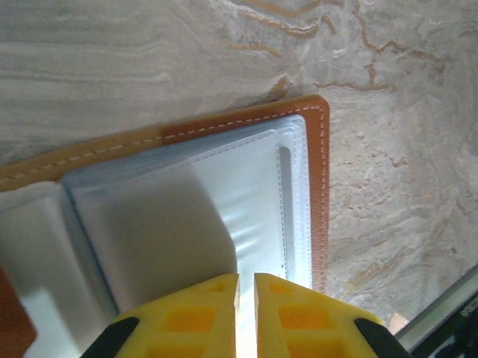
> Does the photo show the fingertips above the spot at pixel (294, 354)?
Yes.
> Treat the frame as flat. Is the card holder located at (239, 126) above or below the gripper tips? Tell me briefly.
The card holder located at (239, 126) appears above the gripper tips in the frame.
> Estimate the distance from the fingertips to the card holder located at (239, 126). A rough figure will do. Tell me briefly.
Looks like 51 millimeters.
